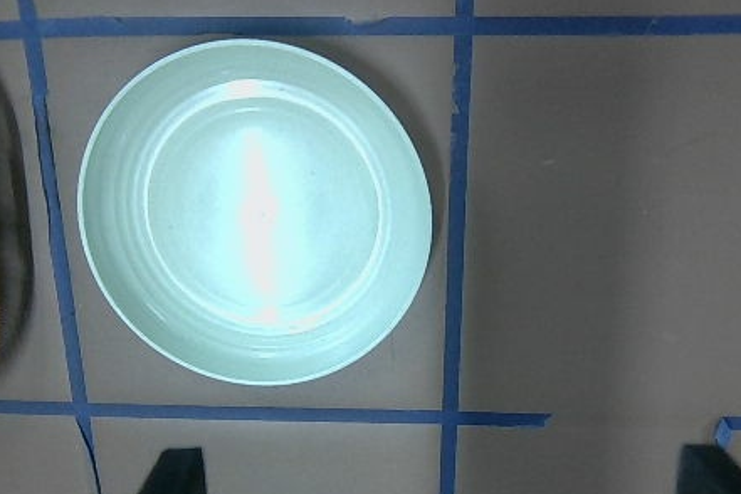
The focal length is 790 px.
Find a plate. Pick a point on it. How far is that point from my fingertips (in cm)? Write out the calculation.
Where the fingertips would meet: at (438, 466), depth: about 15.9 cm
Plate: at (256, 225), depth: about 45.3 cm
Ahead = object depth - fingertip depth = 45.3 - 15.9 = 29.4 cm
Right of the fingertips: about -8.4 cm
Down from the fingertips: about -6.7 cm
Straight-line distance = sqrt(ahead^2 + right^2 + down^2) = sqrt(29.4^2 + (-8.4)^2 + (-6.7)^2) = 31.3 cm
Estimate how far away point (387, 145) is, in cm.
42.7
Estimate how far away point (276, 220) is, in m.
0.452
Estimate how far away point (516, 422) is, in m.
0.494
